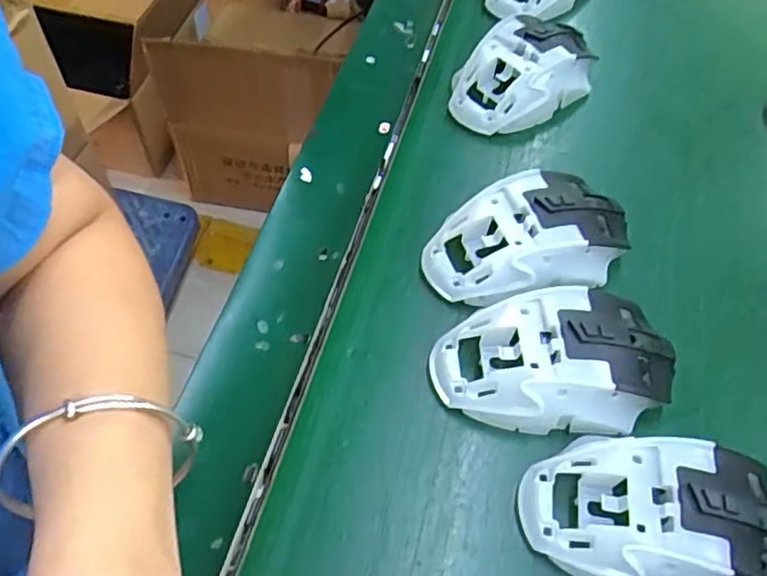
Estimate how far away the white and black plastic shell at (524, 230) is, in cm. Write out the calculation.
Endpoints: (420, 258), (626, 222)
Actual size: about 11.3 cm
Apparent size = sqrt((626 - 420)^2 + (258 - 222)^2) = 209 px
Focal length: about 650 px
Distance = focal length * actual size / apparent size = 650 * 11.3 / 209 = 35.1 cm
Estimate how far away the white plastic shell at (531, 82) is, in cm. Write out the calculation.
Endpoints: (450, 84), (590, 85)
Actual size: about 9.2 cm
Apparent size = sqrt((590 - 450)^2 + (85 - 84)^2) = 140 px
Distance = focal length * actual size / apparent size = 650 * 9.2 / 140 = 42.7 cm
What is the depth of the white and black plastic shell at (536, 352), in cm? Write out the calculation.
Endpoints: (428, 359), (675, 359)
Actual size: about 11.9 cm
Apparent size = 675 - 428 = 247 px
Distance = focal length * actual size / apparent size = 650 * 11.9 / 247 = 31.3 cm
